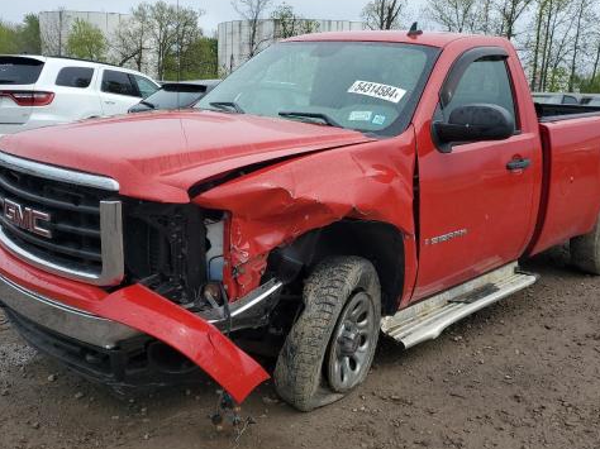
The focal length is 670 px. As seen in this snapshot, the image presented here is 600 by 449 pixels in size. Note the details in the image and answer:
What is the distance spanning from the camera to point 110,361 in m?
2.74

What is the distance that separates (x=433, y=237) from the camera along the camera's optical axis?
367 cm

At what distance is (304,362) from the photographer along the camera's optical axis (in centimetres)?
313

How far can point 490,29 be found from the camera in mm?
32150

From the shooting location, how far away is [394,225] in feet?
11.0

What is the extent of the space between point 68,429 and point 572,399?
2.61m

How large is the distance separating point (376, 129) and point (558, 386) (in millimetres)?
1806

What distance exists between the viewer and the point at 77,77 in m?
11.0

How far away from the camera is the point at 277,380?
3248 millimetres

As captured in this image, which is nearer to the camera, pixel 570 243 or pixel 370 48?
pixel 370 48

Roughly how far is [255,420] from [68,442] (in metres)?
0.84

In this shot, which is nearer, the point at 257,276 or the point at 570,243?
the point at 257,276

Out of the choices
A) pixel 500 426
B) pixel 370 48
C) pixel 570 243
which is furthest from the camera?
pixel 570 243

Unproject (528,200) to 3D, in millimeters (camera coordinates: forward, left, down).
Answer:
(4445, -1526, -161)

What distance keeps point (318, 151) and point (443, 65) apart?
1.23 meters

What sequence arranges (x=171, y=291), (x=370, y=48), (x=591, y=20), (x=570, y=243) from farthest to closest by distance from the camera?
(x=591, y=20) → (x=570, y=243) → (x=370, y=48) → (x=171, y=291)

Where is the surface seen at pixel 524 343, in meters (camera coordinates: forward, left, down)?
(4.42, -1.49, 0.79)

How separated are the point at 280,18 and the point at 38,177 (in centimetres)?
3354

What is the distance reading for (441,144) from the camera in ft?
12.0

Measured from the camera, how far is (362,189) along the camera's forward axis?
123 inches

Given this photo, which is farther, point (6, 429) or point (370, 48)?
point (370, 48)

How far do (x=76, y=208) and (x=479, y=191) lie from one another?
2.29 m

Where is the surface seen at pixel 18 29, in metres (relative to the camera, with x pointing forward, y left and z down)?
(65.83, 27.17, -18.82)
